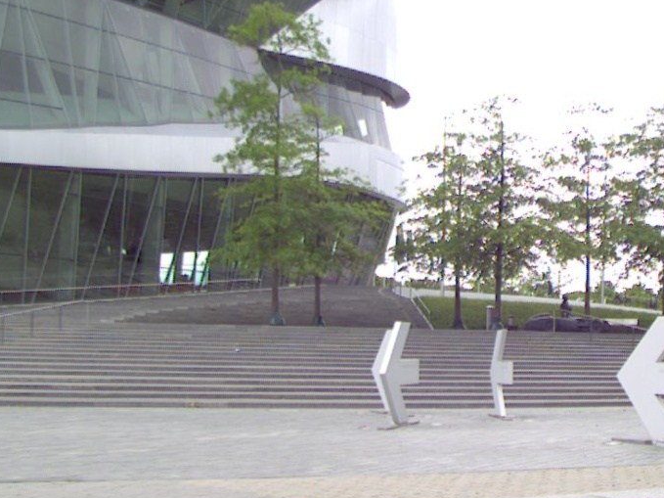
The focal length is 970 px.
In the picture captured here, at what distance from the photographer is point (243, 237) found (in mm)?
38814

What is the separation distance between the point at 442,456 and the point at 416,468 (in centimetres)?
106

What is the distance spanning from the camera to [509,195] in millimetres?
41313

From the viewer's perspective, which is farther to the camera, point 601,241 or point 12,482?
point 601,241

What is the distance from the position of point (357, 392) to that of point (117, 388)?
19.2 ft

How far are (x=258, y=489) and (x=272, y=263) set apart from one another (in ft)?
106

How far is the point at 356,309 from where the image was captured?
53947 millimetres

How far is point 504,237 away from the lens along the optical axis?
38275 millimetres

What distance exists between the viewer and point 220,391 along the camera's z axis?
23767mm

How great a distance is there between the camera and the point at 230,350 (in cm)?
3043

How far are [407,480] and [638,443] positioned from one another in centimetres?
500

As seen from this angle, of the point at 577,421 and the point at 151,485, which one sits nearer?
the point at 151,485

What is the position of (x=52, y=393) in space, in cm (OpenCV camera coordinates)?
(-650, 331, 2334)

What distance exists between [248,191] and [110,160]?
19.7 meters

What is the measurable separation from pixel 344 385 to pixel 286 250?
14.0 meters

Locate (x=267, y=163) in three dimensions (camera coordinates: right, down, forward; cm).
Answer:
(-253, -328, 4099)

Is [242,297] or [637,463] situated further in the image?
[242,297]

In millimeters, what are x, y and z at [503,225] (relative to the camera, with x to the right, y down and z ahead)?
(7086, -956, 39732)

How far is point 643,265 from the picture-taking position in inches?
1746

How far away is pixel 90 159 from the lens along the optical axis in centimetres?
5761

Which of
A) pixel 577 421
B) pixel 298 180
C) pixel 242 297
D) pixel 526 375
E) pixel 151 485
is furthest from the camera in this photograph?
pixel 242 297

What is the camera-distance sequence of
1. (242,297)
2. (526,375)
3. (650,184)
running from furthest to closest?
(242,297)
(650,184)
(526,375)

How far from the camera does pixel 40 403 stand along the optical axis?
2232cm
